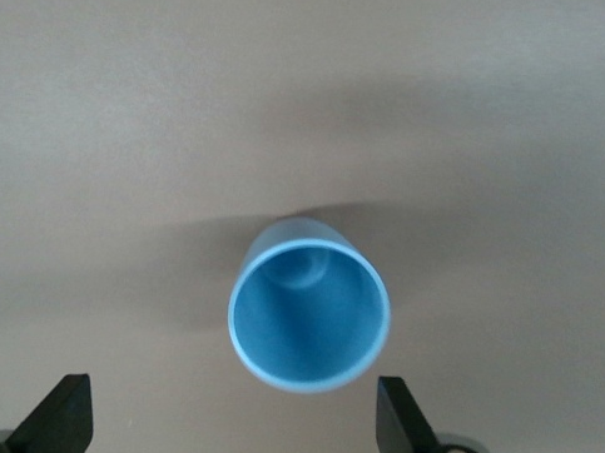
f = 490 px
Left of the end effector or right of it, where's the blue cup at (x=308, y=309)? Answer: Right.
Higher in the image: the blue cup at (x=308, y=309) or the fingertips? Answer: The blue cup at (x=308, y=309).
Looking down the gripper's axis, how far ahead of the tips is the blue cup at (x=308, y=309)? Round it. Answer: Approximately 0.13 m.
